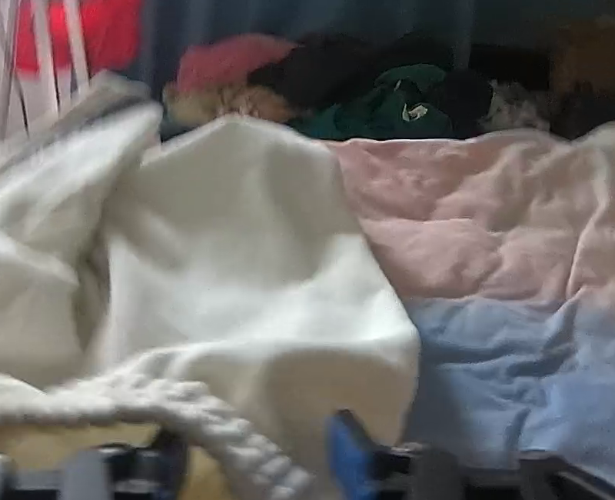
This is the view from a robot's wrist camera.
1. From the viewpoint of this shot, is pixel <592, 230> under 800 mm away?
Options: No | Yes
Yes
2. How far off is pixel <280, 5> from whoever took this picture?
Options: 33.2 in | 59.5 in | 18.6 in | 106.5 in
59.5 in
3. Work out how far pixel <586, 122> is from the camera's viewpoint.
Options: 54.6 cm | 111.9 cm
111.9 cm
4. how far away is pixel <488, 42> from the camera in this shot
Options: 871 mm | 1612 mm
1612 mm
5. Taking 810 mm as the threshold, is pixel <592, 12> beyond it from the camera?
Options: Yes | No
Yes
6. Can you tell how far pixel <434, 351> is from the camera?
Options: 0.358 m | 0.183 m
0.358 m
